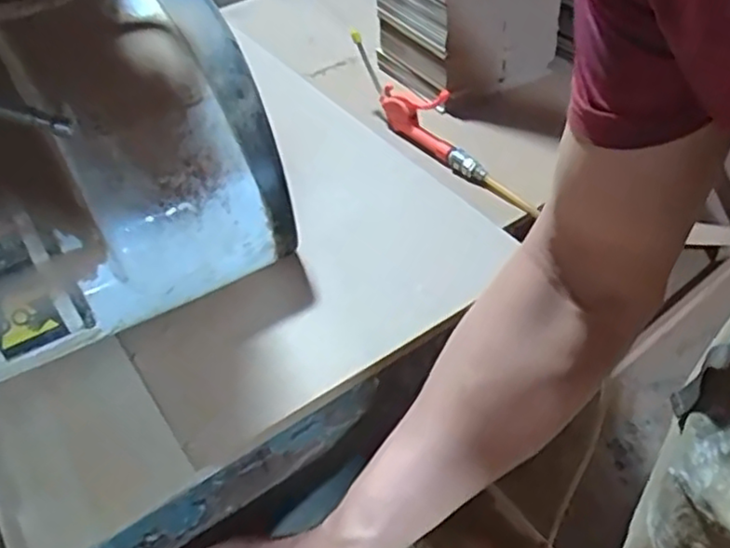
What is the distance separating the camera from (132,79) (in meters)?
0.464

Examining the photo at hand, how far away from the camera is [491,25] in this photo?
893mm

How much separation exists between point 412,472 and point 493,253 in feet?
0.721

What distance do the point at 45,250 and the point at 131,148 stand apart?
0.084 m

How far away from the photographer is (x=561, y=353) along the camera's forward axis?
0.410 m

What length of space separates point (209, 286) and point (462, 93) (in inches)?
22.24

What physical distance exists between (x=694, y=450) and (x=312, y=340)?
393 mm

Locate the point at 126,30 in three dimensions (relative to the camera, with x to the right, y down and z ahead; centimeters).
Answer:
(-16.5, -16.8, 47.6)

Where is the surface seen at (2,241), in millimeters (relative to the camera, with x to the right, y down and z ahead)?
(-230, -20, 443)

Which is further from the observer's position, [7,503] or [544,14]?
[544,14]

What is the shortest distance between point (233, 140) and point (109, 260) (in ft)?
0.374

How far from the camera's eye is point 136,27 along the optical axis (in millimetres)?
480

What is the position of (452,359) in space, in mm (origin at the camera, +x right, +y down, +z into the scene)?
(58, 56, 445)

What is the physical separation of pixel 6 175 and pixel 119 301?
0.141 m

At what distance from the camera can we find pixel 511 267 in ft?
1.440

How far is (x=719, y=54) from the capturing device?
25.4 centimetres

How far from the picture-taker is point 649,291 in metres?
0.410

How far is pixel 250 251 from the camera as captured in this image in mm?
489

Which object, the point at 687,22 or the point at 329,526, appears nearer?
the point at 687,22

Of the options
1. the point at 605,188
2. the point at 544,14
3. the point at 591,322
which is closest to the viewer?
the point at 605,188

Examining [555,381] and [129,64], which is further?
[129,64]

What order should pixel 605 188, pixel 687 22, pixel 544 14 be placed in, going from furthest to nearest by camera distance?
pixel 544 14, pixel 605 188, pixel 687 22

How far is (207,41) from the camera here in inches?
19.30
